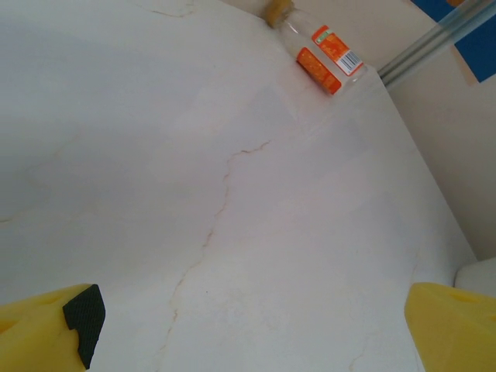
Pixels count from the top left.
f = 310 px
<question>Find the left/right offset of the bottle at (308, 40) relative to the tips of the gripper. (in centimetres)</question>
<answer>7.7 cm right</answer>
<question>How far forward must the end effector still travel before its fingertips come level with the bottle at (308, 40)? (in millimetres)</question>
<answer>385 mm</answer>
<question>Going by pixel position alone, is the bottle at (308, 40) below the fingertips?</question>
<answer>no</answer>
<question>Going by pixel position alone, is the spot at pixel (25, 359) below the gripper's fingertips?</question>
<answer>yes</answer>
